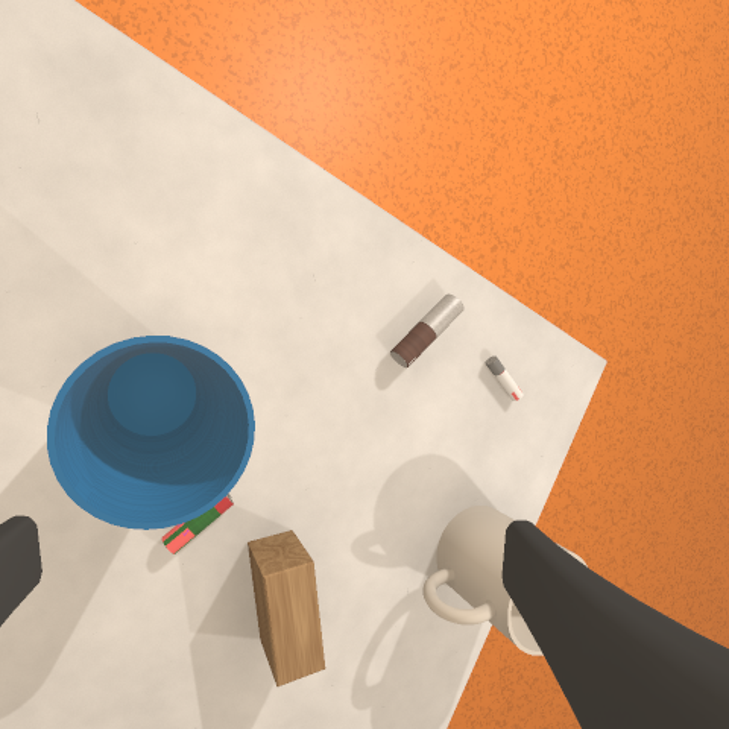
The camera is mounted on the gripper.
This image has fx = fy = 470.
Before grasping the battery at (427,330), what lateral and vertical alignment move is needed? Answer in a sentence.

The horizontal and vertical correction to target the battery at (427,330) is 0.093 metres right and 0.021 metres up.

For alignment with the mug at (479,574), how should the TCP move sideways and vertically in the tool frame? Answer in a sentence.

Depth aside, aligning with the mug at (479,574) needs a move of 0.132 metres right and 0.157 metres down.

Are you pointing at the cup at (151,432) closely enough that the miss is under 0.048 metres? Answer yes or no.

No.

You're trying to reach the battery at (504,378). Move left or right? Answer in a sentence.

Measured against the claw, the battery at (504,378) lies right.

Tell me whether the battery at (193,527) is left or right of the end effector. Answer in a sentence.

Aligning the TCP with the battery at (193,527) requires a shift to the left.

